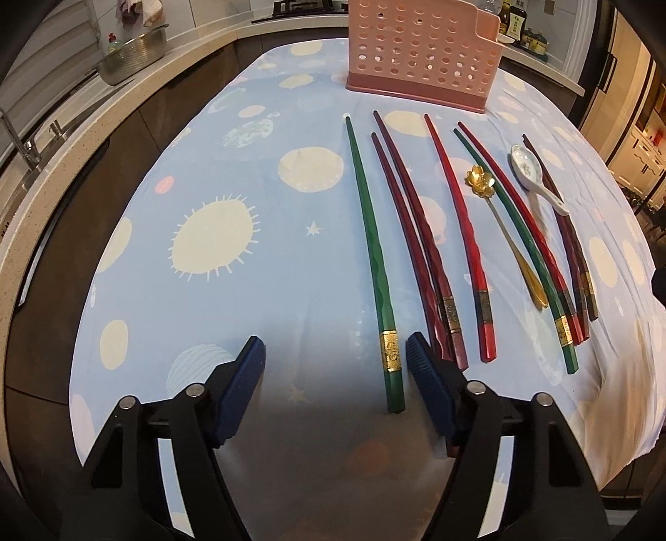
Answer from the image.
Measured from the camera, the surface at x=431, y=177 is 6.9in away.
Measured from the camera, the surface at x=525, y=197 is 6.7in away.
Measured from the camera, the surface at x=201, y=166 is 7.6in away.
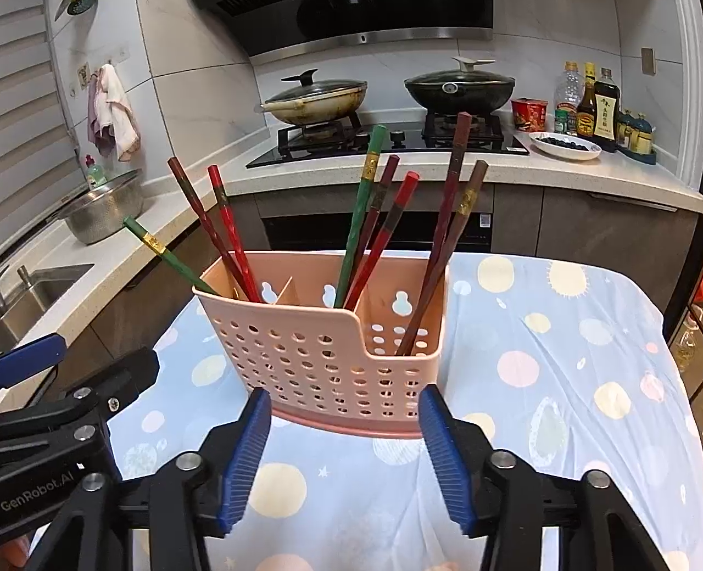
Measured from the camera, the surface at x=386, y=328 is 11.2in away.
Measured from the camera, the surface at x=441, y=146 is 31.2in away.
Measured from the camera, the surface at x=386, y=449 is 10.6in away.
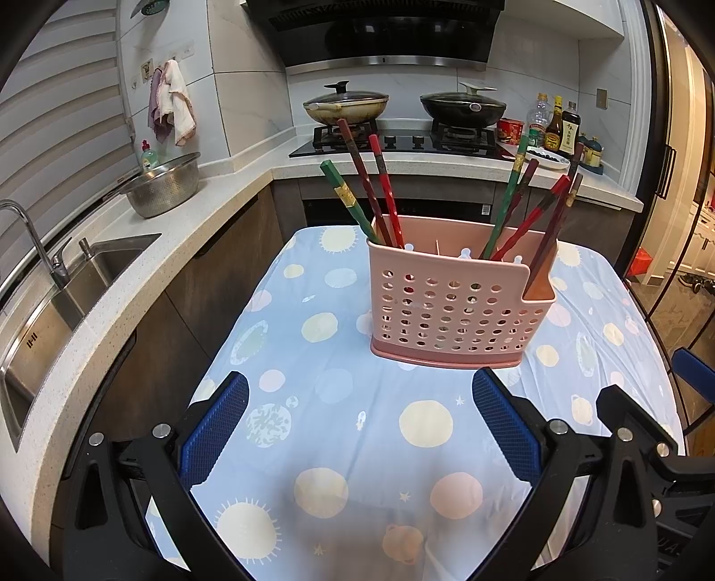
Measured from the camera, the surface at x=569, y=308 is 13.2in away.
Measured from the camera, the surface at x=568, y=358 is 10.7in away.
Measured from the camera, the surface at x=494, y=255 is 9.5in away.
